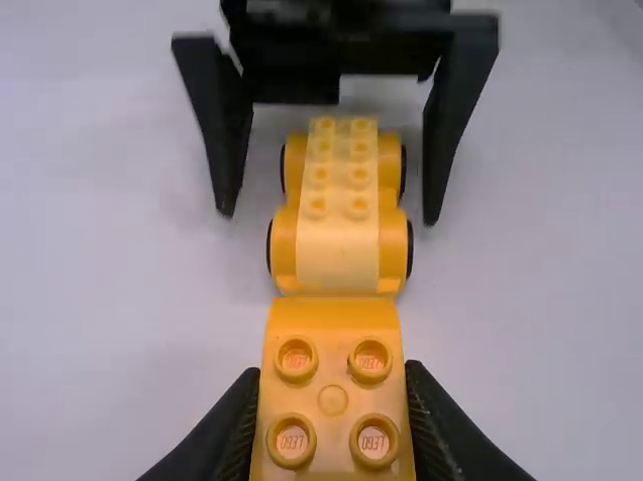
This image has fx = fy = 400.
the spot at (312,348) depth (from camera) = 8.4 centimeters
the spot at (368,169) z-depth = 16.1 centimeters
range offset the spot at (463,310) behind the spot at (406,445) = 8.9 centimeters
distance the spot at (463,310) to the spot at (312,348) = 10.6 centimeters
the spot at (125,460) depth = 14.2 centimeters
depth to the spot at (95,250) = 19.6 centimeters
